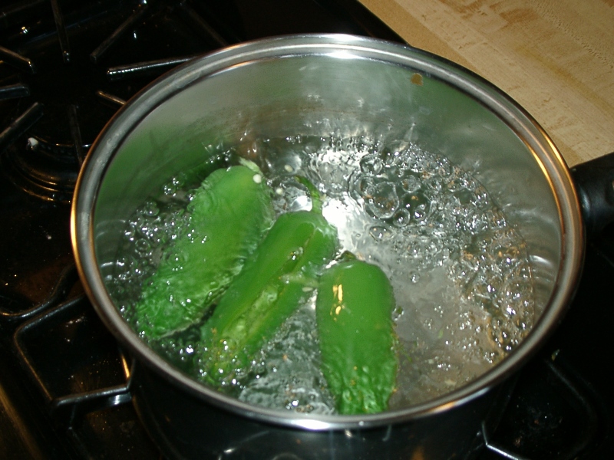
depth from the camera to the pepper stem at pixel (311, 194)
roughly 0.356 m
